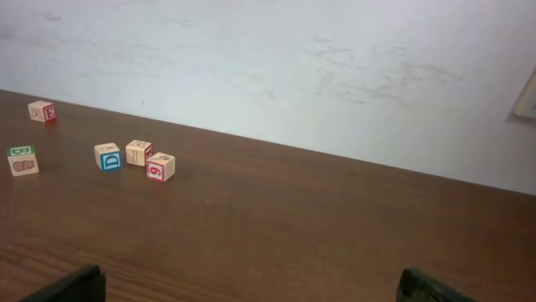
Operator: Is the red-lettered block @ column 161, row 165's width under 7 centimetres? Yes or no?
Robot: Yes
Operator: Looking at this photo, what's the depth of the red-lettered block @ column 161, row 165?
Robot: 44.6 centimetres
